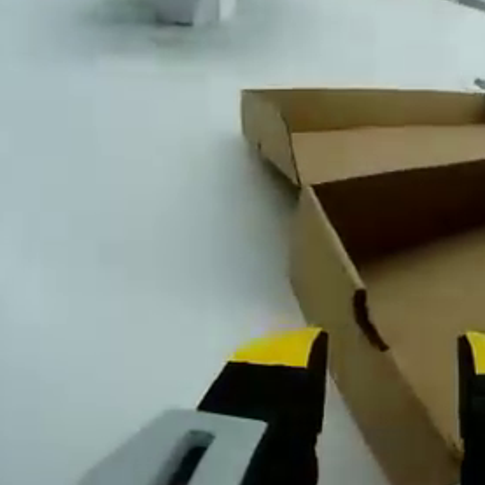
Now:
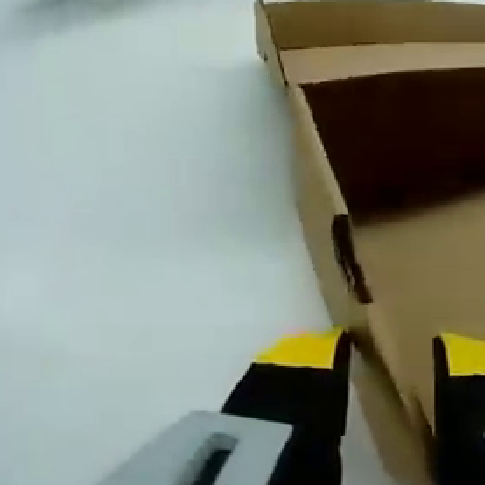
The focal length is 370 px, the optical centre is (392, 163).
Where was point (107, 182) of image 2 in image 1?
[152, 213]
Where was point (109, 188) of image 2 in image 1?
[153, 218]
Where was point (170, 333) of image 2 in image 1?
[195, 354]
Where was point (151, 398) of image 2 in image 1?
[167, 404]
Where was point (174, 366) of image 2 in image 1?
[194, 382]
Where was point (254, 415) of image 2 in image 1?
on the gripper
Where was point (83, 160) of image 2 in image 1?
[129, 186]
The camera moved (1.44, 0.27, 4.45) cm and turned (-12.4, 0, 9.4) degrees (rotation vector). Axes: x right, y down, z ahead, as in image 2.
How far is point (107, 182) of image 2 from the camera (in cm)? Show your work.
Same point in image 1: (152, 213)
Lens distortion: too large to triangulate
Depth: about 18.7 cm
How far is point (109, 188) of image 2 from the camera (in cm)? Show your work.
Same point in image 1: (153, 218)
Lens distortion: too large to triangulate
Depth: about 18.5 cm
